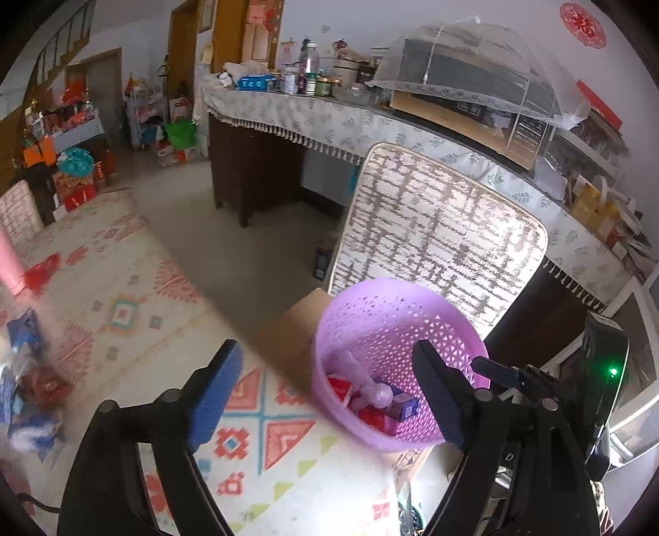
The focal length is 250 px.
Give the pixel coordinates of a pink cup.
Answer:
(8, 264)

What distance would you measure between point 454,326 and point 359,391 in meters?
0.177

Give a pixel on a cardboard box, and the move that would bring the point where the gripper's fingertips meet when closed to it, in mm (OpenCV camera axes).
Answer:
(293, 330), offset (-76, 87, 408)

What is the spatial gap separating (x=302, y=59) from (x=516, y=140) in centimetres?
138.9

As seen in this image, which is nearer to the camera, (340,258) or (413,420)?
(413,420)

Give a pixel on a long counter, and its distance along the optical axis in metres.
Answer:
[305, 120], 0.861 metres

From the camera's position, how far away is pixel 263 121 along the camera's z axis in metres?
0.988

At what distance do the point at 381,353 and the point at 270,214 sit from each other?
1.540 m

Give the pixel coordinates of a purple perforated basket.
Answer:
(396, 326)

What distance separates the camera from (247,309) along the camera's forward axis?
3.893 ft

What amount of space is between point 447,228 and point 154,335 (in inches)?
19.67

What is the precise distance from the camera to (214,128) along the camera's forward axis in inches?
49.60

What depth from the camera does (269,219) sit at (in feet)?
5.620

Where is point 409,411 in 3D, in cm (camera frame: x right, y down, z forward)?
(12.8, 21.5, 34.1)

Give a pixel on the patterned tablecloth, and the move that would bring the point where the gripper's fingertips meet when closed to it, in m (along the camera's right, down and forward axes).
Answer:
[124,313], offset (-0.260, 0.016, 0.112)

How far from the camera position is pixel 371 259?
56.8 cm

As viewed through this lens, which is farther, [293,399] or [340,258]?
[340,258]

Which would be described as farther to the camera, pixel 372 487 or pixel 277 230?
pixel 277 230

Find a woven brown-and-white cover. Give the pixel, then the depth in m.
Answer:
(437, 239), 0.463 m

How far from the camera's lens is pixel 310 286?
1341 millimetres

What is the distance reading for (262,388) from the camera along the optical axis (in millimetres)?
222

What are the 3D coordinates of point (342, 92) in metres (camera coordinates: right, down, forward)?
(0.057, -0.721, 0.816)

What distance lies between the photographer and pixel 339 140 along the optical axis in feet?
2.714
